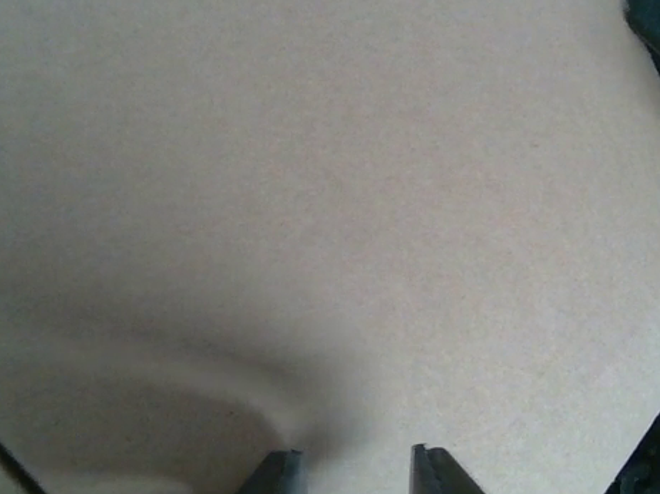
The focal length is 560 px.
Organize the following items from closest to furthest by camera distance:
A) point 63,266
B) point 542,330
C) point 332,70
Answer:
point 63,266, point 332,70, point 542,330

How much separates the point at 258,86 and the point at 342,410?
6.3 cm

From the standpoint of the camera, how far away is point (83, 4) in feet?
0.285

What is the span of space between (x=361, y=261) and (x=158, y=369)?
0.044m

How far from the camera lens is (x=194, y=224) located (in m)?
0.095

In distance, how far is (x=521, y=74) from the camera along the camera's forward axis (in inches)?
5.44

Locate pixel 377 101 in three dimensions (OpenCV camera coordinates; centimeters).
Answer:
(1.0, -3.0, 11.5)

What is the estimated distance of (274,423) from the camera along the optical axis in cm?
10.1

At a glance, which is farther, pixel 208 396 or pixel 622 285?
pixel 622 285

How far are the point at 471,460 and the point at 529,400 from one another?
2.4cm

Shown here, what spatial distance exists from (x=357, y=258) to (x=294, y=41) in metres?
0.042

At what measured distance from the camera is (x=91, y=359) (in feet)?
0.282

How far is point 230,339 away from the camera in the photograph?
0.321 feet

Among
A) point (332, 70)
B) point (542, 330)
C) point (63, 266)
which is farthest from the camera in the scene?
point (542, 330)

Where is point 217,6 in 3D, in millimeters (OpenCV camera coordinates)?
(-19, -41, 98)

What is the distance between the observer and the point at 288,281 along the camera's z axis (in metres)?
0.104

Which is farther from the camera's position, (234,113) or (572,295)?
(572,295)

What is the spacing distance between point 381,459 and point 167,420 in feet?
0.145

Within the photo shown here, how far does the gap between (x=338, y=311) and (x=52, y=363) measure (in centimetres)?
5.0

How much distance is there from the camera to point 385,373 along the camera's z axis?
114mm

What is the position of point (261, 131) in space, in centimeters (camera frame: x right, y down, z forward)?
(-1.2, -2.0, 10.1)

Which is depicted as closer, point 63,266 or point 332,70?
point 63,266

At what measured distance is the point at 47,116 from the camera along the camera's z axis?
0.274 ft
